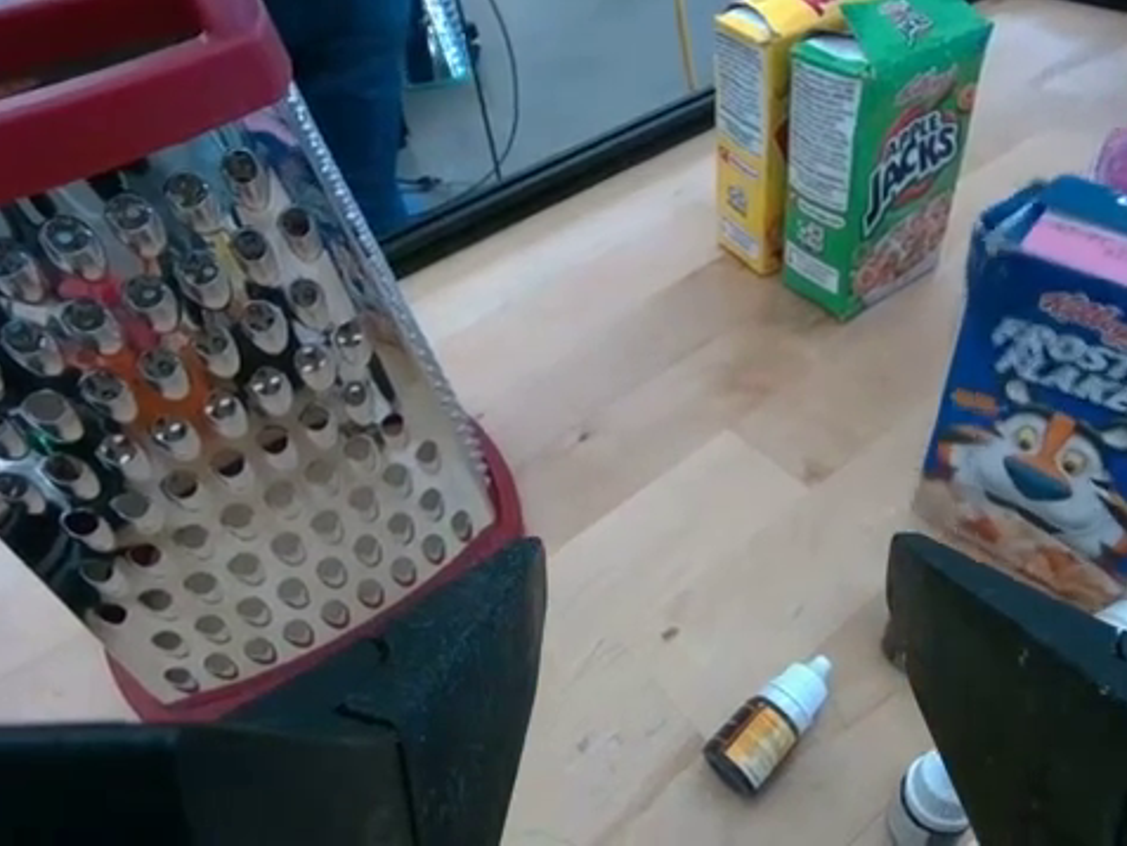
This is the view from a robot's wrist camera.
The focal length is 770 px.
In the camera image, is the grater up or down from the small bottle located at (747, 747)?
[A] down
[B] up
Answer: B
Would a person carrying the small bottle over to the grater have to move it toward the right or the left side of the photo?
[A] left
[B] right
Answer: A
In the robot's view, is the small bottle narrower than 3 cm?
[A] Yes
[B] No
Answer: A
